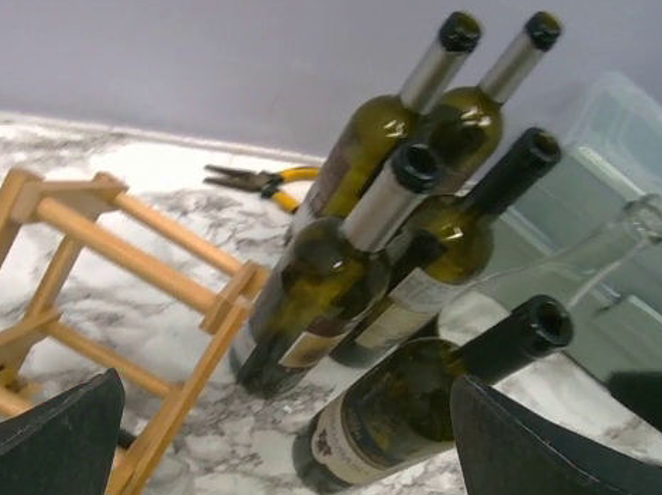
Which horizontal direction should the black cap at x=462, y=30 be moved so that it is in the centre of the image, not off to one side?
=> Left.
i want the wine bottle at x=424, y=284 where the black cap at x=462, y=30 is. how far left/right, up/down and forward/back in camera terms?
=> Right: 0.015 m, up: 0.169 m and back: 0.054 m.
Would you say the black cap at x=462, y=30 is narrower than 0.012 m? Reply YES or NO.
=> NO.
